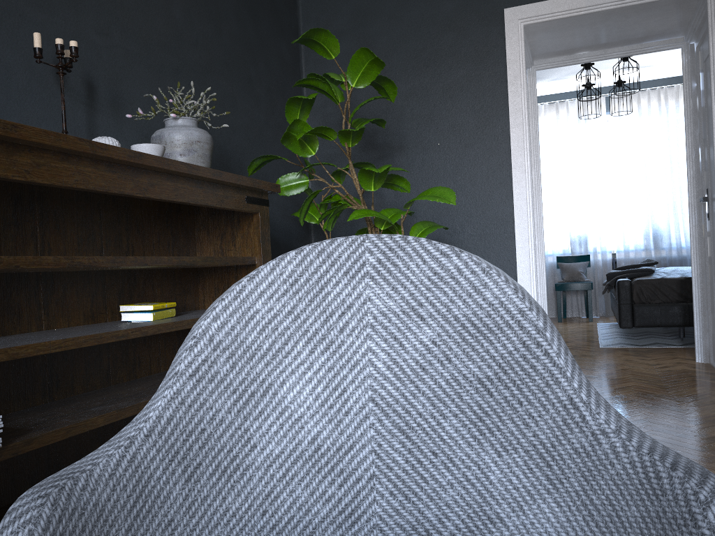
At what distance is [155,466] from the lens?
2.25ft

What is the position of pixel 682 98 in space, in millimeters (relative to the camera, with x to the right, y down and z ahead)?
(3912, -2157, 7452)

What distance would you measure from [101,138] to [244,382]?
1654mm

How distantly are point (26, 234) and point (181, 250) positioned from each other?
0.83 m

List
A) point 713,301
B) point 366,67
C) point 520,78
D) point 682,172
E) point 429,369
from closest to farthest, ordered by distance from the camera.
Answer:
point 429,369 → point 366,67 → point 520,78 → point 713,301 → point 682,172

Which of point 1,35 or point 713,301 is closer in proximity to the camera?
point 1,35

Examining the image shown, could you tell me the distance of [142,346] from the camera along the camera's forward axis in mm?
2538

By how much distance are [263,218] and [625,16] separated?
2673 millimetres

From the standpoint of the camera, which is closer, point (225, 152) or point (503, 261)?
point (225, 152)

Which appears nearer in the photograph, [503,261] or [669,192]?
[503,261]

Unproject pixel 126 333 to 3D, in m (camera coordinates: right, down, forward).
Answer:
(-0.73, 0.18, 1.96)

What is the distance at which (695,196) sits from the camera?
4.22 meters

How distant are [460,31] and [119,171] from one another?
2651 millimetres

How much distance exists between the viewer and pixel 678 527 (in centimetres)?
52

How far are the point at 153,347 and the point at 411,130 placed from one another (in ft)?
7.21

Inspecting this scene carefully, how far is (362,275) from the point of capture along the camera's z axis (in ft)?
2.70

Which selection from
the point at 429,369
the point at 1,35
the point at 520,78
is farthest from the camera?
the point at 520,78

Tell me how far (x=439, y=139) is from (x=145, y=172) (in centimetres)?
229

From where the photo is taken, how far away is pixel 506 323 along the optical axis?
73cm

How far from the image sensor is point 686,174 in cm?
744

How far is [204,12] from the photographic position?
3.15 m

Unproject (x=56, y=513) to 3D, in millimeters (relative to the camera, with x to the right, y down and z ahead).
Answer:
(-279, 218, 574)

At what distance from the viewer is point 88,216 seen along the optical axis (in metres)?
2.29
